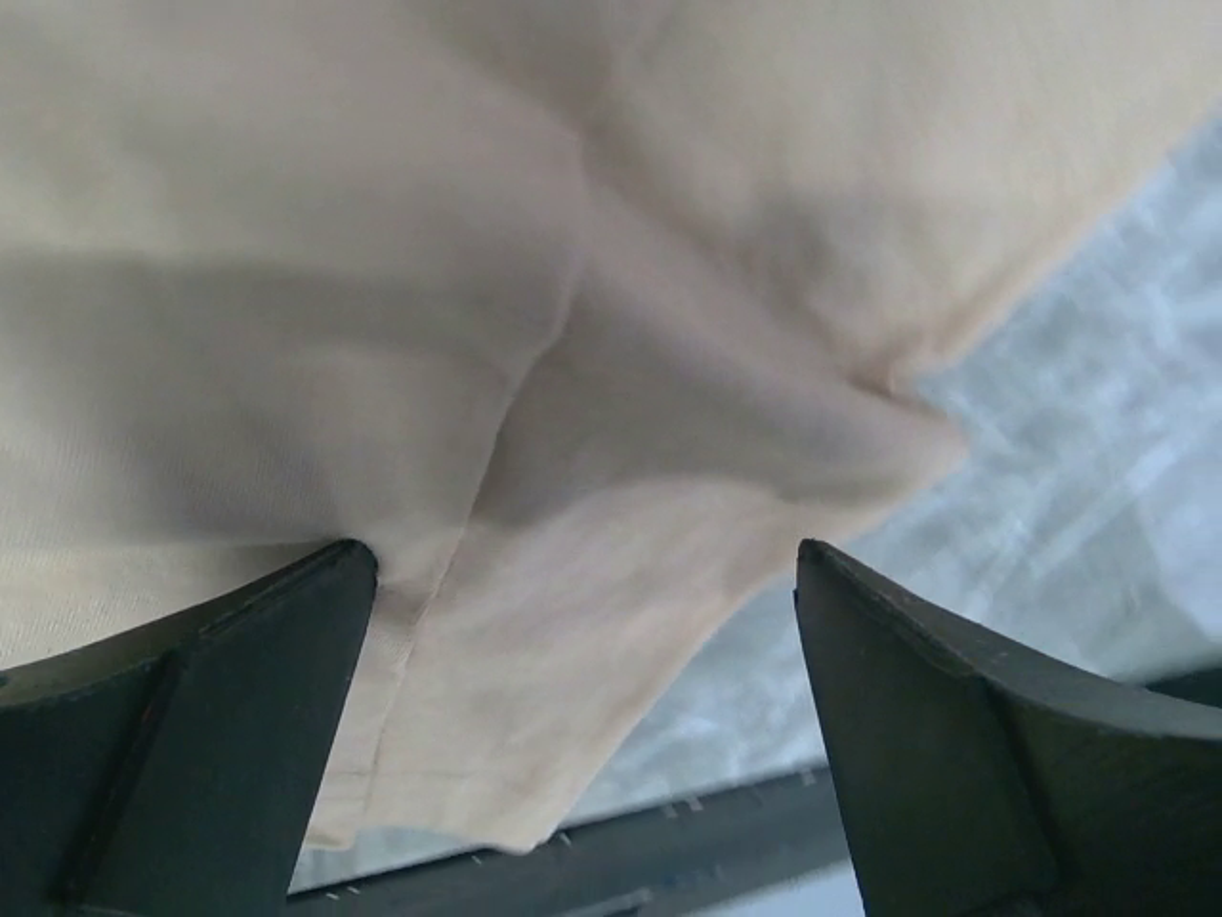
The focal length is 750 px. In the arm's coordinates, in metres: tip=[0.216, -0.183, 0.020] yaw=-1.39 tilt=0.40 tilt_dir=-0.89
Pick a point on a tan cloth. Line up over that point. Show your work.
Tan cloth: at (548, 300)
Where the gripper would land: (557, 505)
Gap right in the picture ≈ 0.000 m
Gap up in the picture ≈ 0.051 m
Picture right, in the arm's axes = (cos(yaw), sin(yaw)) = (cos(-1.39), sin(-1.39)) = (0.180, -0.984)
Picture up, in the arm's axes = (-sin(yaw), cos(yaw)) = (0.984, 0.180)
Move = gap right × picture right + gap up × picture up = 0.000 × (0.180, -0.984) + 0.051 × (0.984, 0.180) = (0.050, 0.009) m
Goal = tip + move = (0.216, -0.183) + (0.050, 0.009) = (0.266, -0.174) m
Distance to move = √(0.050² + 0.009²) = 0.051 m
Lined up before the move (within 0.02 m)? 0.051 ≥ 0.02, so no
